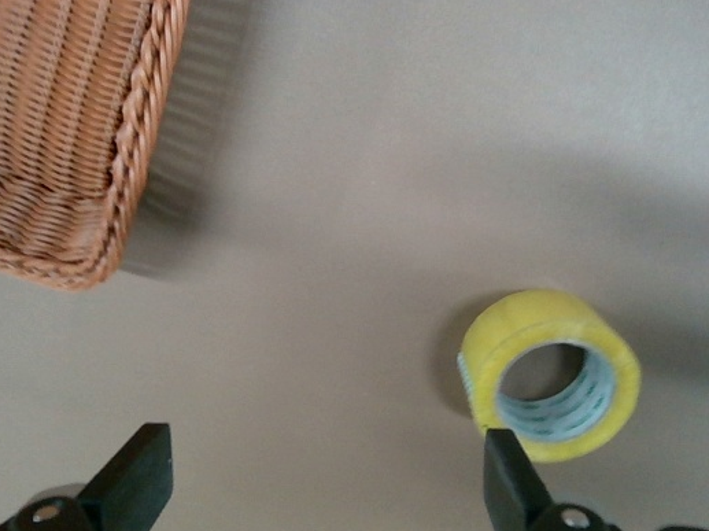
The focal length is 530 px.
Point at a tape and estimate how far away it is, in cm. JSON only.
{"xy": [564, 427], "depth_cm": 37.4}
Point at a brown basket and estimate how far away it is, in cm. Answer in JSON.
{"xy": [51, 19], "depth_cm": 31.3}
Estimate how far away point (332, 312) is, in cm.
38.5
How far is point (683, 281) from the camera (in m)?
0.375
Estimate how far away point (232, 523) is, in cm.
45.1
